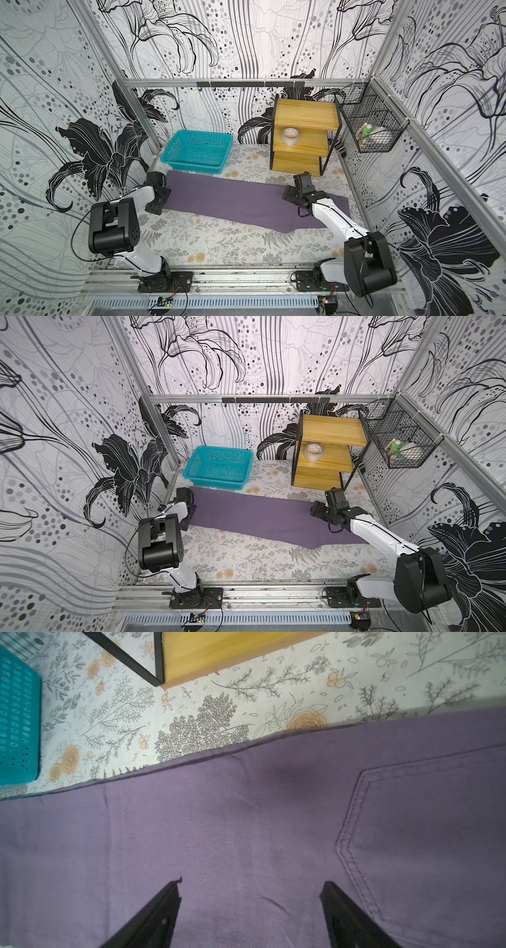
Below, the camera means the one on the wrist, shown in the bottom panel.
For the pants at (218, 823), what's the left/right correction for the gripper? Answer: Left by 3.7 cm
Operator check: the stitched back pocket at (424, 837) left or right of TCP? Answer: Right
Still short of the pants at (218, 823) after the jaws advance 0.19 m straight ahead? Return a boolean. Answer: False
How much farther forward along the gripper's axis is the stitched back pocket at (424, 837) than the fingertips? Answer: 5.1 cm
